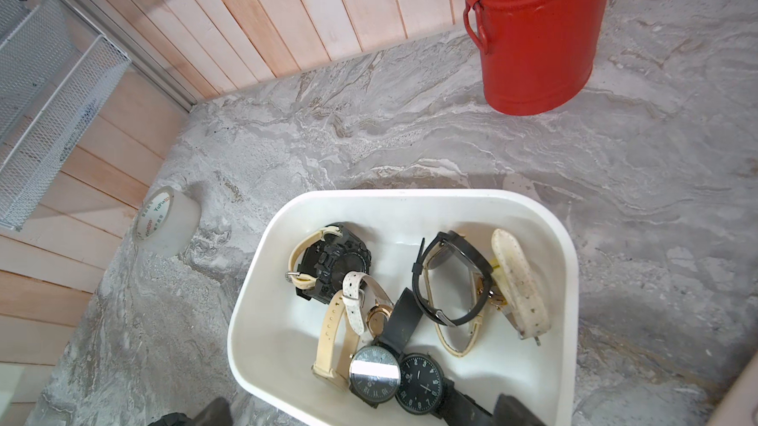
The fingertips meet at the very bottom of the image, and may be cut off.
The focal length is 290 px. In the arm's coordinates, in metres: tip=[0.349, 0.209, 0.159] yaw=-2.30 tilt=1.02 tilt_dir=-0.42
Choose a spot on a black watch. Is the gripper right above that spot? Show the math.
Black watch: at (427, 394)
Where the gripper would land: (450, 414)
Offset right in the picture: about -0.018 m
Offset up in the picture: about 0.012 m
Picture right, in the arm's axes = (cos(yaw), sin(yaw)) = (cos(-2.30), sin(-2.30)) = (-0.666, -0.746)
Picture up, in the arm's axes = (-sin(yaw), cos(yaw)) = (0.746, -0.666)
Move = offset right * picture right + offset up * picture up = -0.018 * (-0.666, -0.746) + 0.012 * (0.746, -0.666) = (0.021, 0.005) m
New position = tip + move = (0.349, 0.209) + (0.021, 0.005) = (0.370, 0.214) m
Length of the move = sqrt(0.021^2 + 0.005^2) = 0.022 m
Lined up (within 0.02 m)? 0.022 >= 0.02, so no
